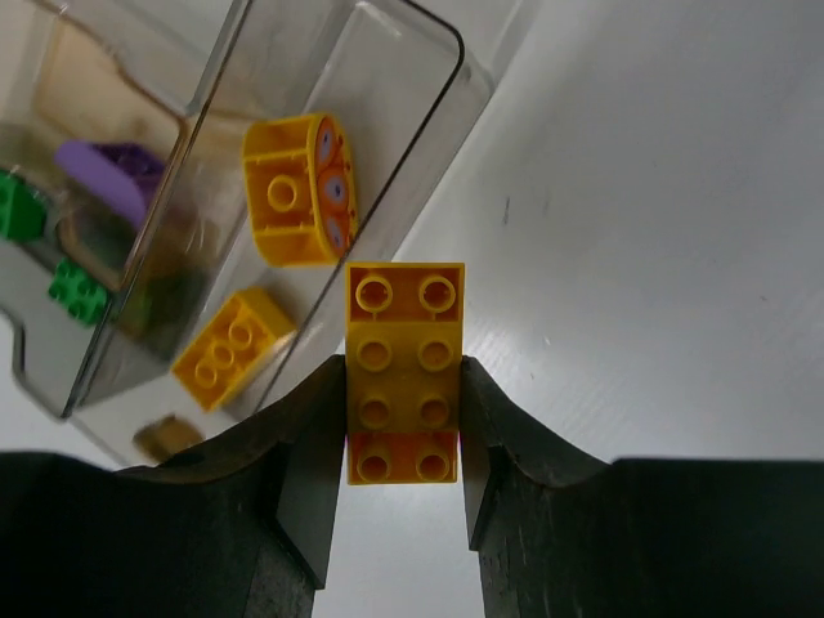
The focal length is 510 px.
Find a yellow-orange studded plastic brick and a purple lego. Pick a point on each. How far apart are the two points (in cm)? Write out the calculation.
Yellow-orange studded plastic brick: pixel (299, 177), depth ~ 20.4 cm
Purple lego: pixel (121, 174), depth ~ 23.8 cm
Offset across the image ~ 9.4 cm
Depth offset = 23.8 - 20.4 = 3.4 cm
Straight-line distance = sqrt(offset across the image**2 + depth offset**2) = sqrt(9.4**2 + 3.4**2) = 10.0 cm
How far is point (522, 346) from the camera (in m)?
0.23
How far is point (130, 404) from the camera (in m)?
0.31
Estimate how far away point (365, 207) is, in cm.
23.9
